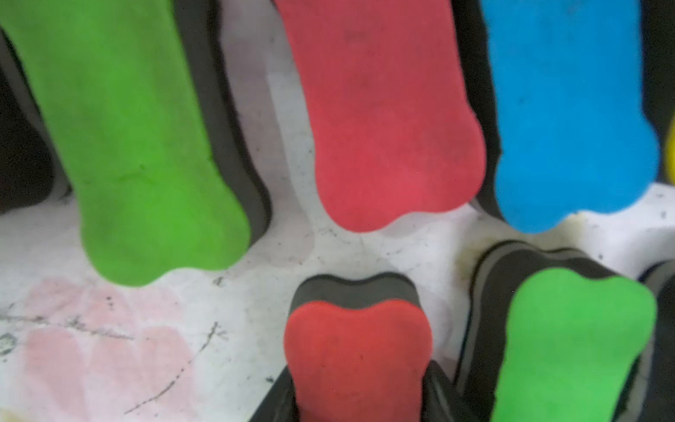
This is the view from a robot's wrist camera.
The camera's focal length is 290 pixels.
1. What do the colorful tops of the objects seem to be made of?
They seem to be made of a soft foam or felt-like material.
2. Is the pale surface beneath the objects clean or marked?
Marked and stained
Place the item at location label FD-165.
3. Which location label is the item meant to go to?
FD-165
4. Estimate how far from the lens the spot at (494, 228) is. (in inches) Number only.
3.3
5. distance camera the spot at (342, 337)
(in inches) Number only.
2.8
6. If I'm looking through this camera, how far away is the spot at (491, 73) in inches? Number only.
2.3
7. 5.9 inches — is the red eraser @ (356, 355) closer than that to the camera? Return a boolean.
true
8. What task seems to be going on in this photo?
A gripper seems to be picking up or placing one of several colorful bone-shaped pieces on a pale surface.
